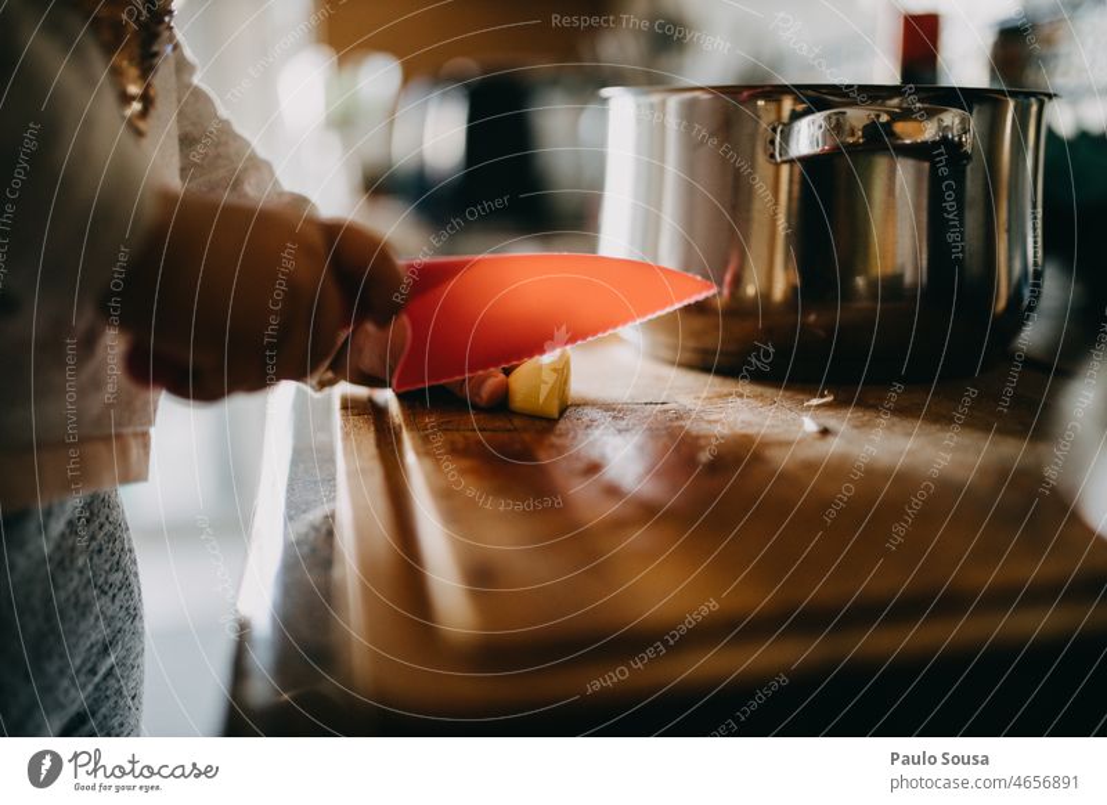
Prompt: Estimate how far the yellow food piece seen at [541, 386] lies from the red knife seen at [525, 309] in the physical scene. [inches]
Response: 1.5 in.

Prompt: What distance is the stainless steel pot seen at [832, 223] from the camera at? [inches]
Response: 21.1 in.

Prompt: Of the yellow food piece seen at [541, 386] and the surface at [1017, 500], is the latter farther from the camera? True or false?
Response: False.

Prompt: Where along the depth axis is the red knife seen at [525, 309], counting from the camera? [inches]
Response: 22.1 in.

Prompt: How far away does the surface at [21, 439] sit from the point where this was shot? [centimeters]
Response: 45.5 cm.

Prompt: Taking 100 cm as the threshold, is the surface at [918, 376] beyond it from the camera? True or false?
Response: False.

